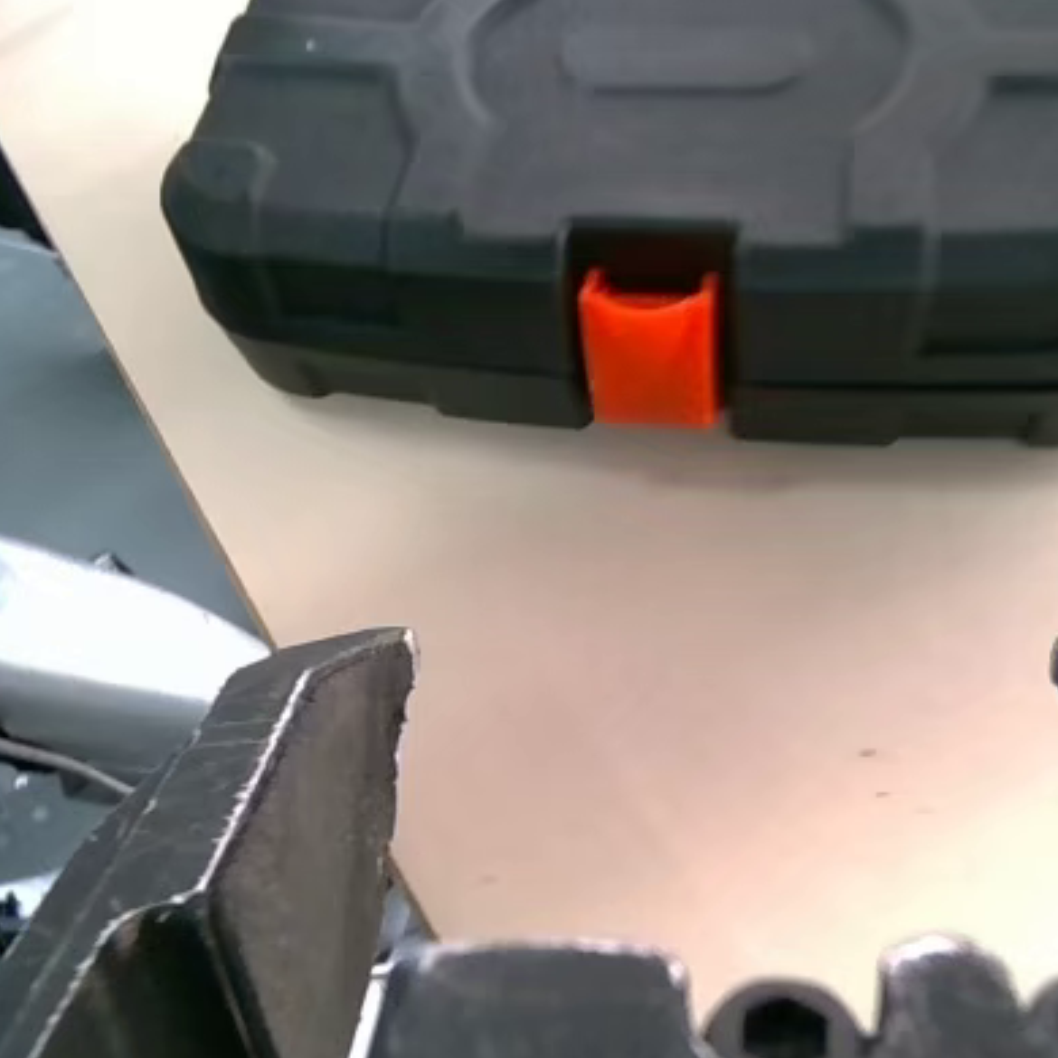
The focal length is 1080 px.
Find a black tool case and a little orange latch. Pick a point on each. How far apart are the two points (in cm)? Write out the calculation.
Black tool case: pixel (937, 204), depth ≈ 21.6 cm
Little orange latch: pixel (647, 340), depth ≈ 22.7 cm
Difference in the image plane ≈ 6.3 cm
Depth difference = 22.7 - 21.6 = 1.1 cm
Total distance = √(difference in the image plane² + depth difference²) = √(6.3² + 1.1²) = 6.4 cm
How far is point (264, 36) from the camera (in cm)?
25.9
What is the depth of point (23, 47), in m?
0.367
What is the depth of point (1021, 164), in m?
0.220
